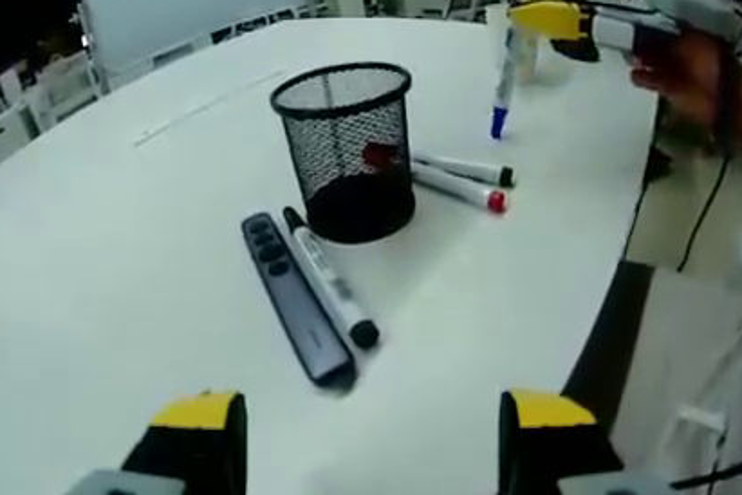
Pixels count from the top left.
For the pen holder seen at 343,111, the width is 7.3 cm.
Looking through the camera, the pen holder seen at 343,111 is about 19.6 cm away.
